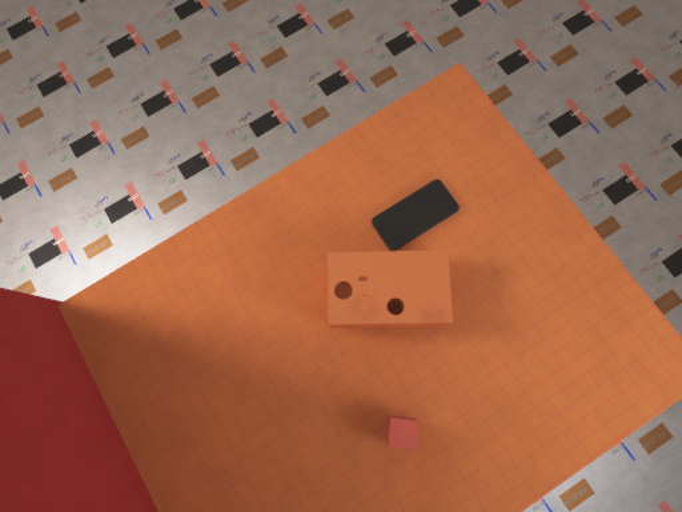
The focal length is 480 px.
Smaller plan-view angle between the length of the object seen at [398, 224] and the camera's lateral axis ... 32 deg
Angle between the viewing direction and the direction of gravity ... 13 deg
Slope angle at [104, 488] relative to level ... 90 deg
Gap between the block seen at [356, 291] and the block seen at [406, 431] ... 15 cm
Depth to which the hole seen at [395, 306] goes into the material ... 5 cm
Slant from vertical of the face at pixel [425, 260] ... 90 deg
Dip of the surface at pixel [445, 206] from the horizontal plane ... 0 deg
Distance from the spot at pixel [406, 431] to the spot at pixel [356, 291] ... 23 cm
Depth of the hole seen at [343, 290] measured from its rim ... 2 cm
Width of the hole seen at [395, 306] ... 3 cm
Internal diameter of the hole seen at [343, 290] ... 3 cm
